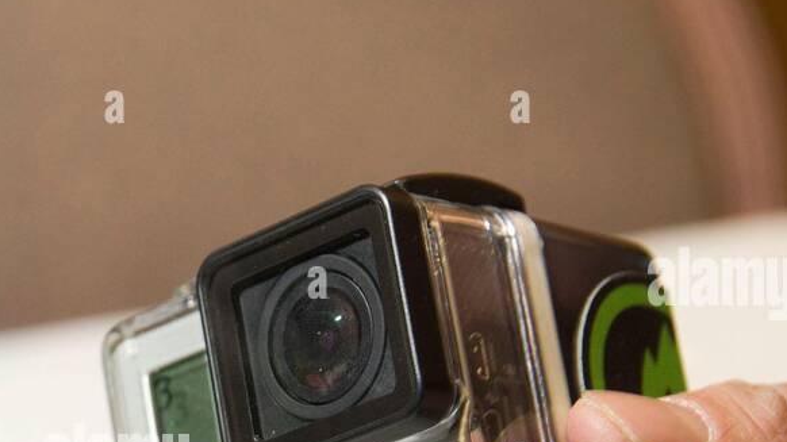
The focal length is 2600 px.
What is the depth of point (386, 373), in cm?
35.3
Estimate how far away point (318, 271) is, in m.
0.361
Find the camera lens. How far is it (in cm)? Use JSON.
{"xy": [321, 337], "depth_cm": 36.0}
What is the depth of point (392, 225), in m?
0.350
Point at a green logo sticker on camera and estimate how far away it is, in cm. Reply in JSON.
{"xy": [628, 339], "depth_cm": 38.4}
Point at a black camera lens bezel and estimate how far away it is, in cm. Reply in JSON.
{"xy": [396, 338], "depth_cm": 35.1}
